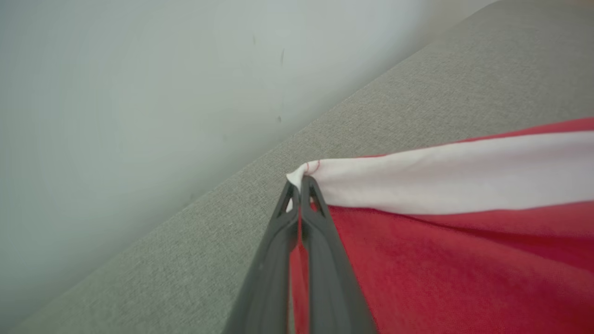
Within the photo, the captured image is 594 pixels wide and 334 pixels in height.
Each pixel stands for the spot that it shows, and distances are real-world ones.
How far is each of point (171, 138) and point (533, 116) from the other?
0.347 m

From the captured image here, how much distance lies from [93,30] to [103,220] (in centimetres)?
19.1

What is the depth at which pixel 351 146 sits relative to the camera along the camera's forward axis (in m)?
0.201

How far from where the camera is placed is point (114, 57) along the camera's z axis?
0.587 ft

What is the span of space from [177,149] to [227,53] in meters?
0.118

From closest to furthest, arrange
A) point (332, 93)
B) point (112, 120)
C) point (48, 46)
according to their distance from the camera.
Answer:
point (48, 46) → point (112, 120) → point (332, 93)

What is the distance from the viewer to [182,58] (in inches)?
8.27

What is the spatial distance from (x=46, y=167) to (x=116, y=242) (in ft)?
0.398

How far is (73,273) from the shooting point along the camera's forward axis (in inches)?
9.88

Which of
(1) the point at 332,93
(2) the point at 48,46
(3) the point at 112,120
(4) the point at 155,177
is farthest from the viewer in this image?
(1) the point at 332,93

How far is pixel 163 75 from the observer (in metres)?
0.208

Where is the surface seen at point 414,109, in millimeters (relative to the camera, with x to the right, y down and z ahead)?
(114, -49, 218)

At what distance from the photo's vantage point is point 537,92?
0.211 m

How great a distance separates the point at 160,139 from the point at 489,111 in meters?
0.321

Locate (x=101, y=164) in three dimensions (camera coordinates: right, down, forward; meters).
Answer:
(-0.187, 0.004, 0.214)

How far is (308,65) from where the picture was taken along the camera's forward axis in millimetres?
303

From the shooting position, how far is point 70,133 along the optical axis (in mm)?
186

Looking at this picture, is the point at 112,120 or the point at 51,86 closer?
the point at 51,86

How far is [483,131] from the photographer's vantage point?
7.37 inches

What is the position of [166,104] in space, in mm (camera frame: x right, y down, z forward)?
(-127, -55, 223)

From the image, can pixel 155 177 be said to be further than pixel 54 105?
Yes

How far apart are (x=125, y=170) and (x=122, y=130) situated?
0.045m

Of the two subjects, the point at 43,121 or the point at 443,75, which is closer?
the point at 43,121
